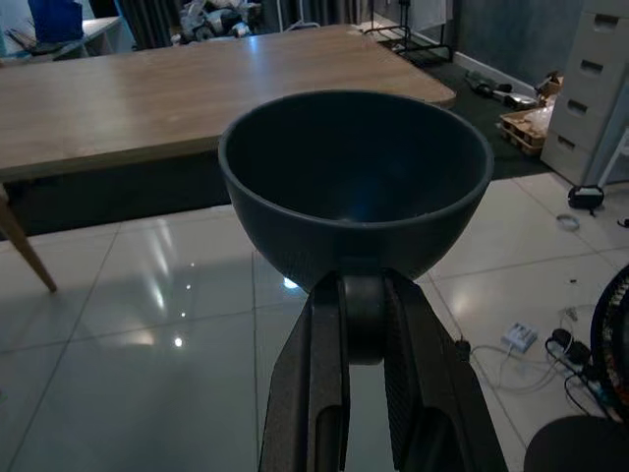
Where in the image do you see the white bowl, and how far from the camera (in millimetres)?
Not visible
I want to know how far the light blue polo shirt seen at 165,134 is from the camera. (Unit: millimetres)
Can't see any light blue polo shirt
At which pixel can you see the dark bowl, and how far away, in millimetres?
353,178, 171 millimeters
